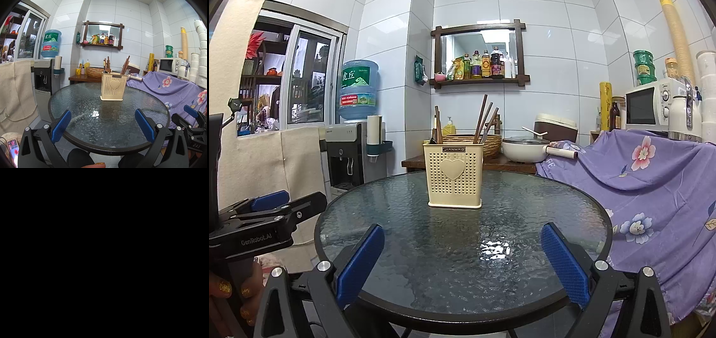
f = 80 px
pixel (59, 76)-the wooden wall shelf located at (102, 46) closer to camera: Pixel (59, 76).
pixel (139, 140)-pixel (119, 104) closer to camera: Pixel (139, 140).
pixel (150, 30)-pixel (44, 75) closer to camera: Pixel (44, 75).
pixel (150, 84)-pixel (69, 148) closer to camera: Pixel (69, 148).
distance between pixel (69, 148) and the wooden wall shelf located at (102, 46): 63.5 inches.
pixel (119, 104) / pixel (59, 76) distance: 38.9 inches.
